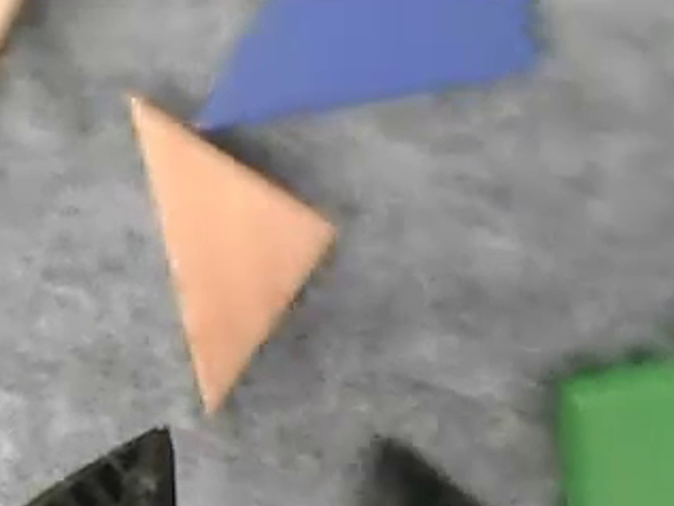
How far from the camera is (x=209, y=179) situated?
13.4 cm

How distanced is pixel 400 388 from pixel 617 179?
0.046 metres

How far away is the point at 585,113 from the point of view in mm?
151

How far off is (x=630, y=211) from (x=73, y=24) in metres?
0.089

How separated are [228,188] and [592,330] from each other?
0.065 m

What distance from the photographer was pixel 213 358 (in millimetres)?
140

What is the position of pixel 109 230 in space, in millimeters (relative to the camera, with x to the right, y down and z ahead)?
(-34, -3, 141)

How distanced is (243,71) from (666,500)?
0.097m

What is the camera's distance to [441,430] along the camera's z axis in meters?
0.160

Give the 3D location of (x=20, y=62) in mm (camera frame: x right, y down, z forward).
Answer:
(-44, -27, 133)

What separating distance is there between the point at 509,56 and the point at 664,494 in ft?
0.246

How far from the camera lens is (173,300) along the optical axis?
14.6 centimetres

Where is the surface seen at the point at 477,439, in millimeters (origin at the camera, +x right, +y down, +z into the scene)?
(23, 31, 162)

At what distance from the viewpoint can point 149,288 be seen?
14.5 centimetres

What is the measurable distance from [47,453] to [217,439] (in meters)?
0.027

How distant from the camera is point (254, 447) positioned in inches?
6.09

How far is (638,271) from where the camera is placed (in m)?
0.159

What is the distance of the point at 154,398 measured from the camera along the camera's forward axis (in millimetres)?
149
